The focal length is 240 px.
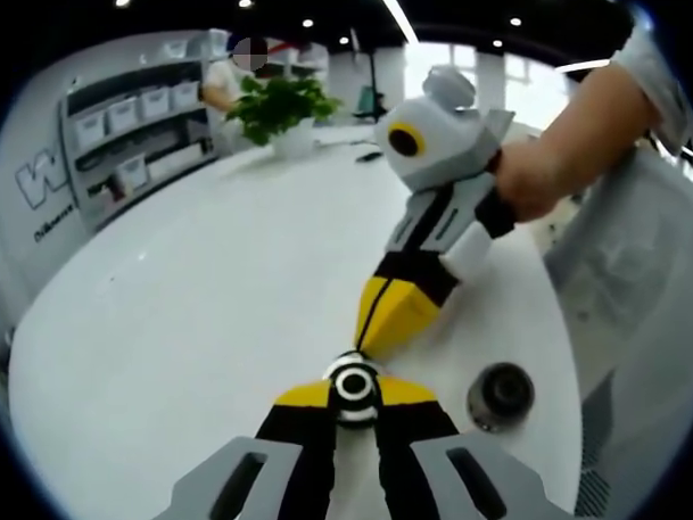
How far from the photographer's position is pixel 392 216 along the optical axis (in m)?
0.31

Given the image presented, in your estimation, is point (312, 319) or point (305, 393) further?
point (312, 319)

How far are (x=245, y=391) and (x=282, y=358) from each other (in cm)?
3.6

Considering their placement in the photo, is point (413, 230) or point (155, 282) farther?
point (155, 282)

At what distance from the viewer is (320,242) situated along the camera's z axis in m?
0.27

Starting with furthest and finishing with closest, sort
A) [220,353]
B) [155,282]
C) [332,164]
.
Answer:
[332,164] → [155,282] → [220,353]

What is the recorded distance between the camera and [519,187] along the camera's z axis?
14.2 centimetres

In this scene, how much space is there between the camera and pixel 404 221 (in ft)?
0.60

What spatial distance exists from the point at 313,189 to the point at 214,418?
39.4cm

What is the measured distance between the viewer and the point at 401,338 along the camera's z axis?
130 mm

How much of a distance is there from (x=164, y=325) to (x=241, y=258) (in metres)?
0.12

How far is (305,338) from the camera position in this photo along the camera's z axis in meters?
0.17

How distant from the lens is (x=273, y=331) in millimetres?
175

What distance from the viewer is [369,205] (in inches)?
13.65

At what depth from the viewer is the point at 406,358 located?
14.7 centimetres

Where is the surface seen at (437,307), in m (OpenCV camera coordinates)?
(0.051, 0.026, 0.127)

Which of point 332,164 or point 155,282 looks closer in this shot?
point 155,282

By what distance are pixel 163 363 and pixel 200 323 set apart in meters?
0.05

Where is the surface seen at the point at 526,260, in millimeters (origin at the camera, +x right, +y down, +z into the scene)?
(201, -2, 218)

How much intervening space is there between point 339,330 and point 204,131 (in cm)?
300.0

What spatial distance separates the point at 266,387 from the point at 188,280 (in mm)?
178

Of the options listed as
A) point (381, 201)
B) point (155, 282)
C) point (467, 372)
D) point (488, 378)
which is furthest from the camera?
point (381, 201)

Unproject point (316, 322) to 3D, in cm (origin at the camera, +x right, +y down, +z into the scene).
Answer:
(-2.3, 4.7, 17.9)
